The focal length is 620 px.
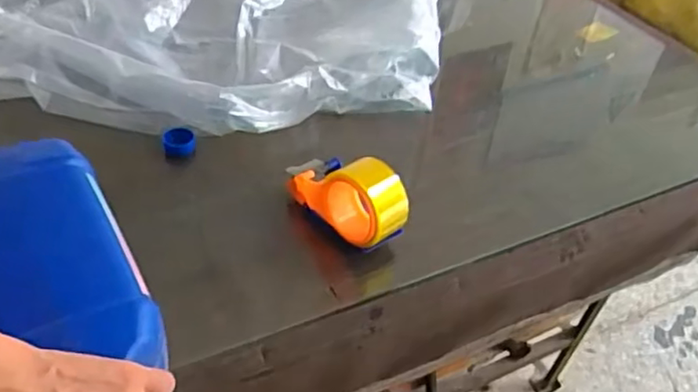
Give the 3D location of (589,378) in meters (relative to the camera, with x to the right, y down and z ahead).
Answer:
(0.628, 0.477, 1.629)

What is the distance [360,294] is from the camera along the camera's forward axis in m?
0.689

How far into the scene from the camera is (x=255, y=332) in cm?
63.6

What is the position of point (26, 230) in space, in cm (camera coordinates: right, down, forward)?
(-23.3, 2.5, 45.0)

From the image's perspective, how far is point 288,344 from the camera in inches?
25.58

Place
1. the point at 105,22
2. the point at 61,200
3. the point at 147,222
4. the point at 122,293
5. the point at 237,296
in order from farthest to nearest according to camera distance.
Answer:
1. the point at 105,22
2. the point at 147,222
3. the point at 237,296
4. the point at 61,200
5. the point at 122,293

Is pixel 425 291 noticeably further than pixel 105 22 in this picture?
No

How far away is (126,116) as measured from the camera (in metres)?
0.853

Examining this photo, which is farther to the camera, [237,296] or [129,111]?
[129,111]

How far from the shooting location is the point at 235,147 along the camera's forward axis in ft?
2.758

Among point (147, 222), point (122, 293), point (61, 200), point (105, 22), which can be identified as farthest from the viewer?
point (105, 22)

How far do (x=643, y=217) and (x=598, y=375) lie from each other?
92.5 centimetres

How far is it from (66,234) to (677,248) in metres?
0.926

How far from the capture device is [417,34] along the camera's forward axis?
1.012 metres

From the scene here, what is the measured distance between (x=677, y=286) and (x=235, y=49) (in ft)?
5.282

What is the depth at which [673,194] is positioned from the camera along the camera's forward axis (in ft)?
2.956

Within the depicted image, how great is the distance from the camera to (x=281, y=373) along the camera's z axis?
0.651 metres

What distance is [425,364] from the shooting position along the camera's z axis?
81.8cm

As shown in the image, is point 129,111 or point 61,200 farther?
point 129,111

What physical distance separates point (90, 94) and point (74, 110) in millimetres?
31

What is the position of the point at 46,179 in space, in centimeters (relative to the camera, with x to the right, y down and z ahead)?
(-23.2, -1.3, 47.8)

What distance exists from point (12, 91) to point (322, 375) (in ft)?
1.875

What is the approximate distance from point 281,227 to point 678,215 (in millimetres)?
591
